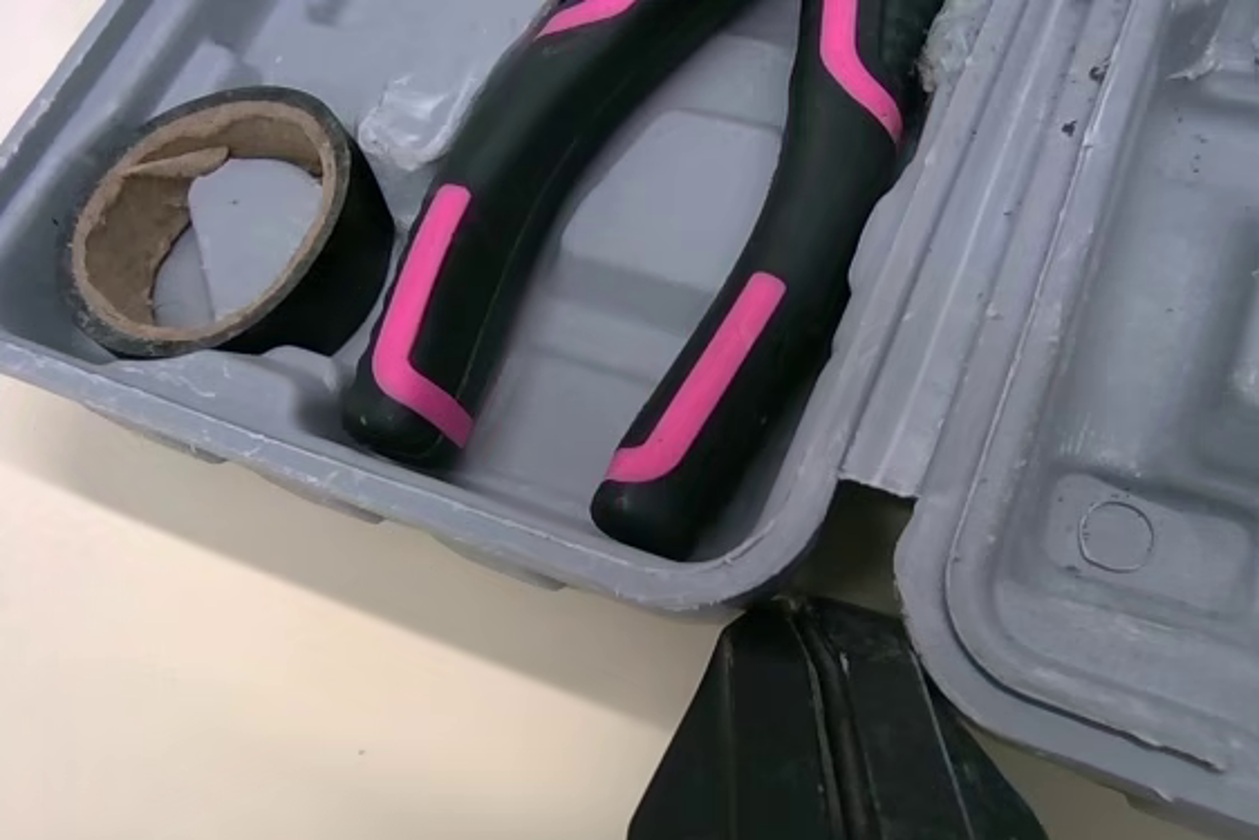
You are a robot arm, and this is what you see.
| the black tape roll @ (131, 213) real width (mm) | 44 |
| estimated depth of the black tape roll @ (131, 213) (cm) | 11.8 |
